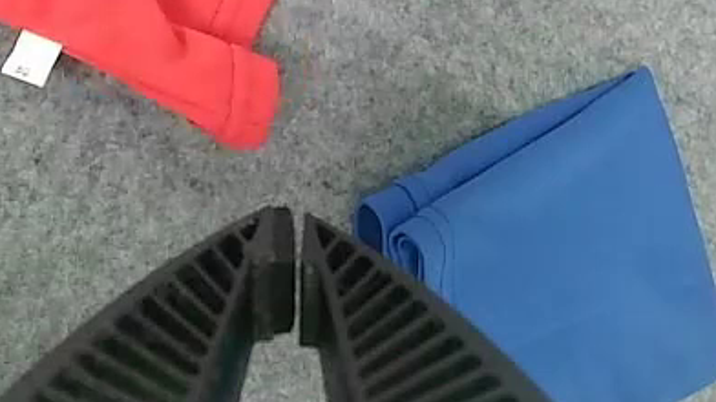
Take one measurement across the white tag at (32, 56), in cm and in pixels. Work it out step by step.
True size ≈ 1.6 cm
Endpoints: (21, 79), (42, 36)
Apparent size = sqrt((42 - 21)^2 + (79 - 36)^2) = 48 px
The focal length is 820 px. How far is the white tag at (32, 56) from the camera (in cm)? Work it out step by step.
Depth = focal length * true size / apparent size = 820 * 1.6 / 48 = 27.3 cm
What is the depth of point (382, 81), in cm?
34.6
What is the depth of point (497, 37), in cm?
37.3
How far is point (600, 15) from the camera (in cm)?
40.0
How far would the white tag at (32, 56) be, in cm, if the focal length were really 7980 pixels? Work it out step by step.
Depth = focal length * true size / apparent size = 7980 * 1.6 / 48 = 266.0 cm
